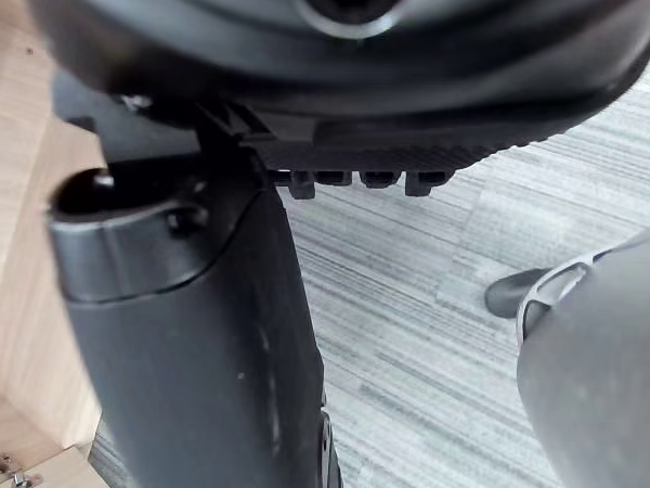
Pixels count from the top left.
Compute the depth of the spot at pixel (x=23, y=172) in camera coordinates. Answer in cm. Roughly 74.8 centimetres from the viewpoint.
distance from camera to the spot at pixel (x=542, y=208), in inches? 19.1 inches from the camera.
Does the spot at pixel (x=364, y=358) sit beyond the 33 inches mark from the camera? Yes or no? no
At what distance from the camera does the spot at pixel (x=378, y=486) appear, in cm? Around 53.9 centimetres.
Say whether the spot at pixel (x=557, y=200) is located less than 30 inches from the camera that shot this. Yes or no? yes
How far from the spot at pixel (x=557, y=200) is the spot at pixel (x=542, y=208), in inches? I'd say 0.9 inches.
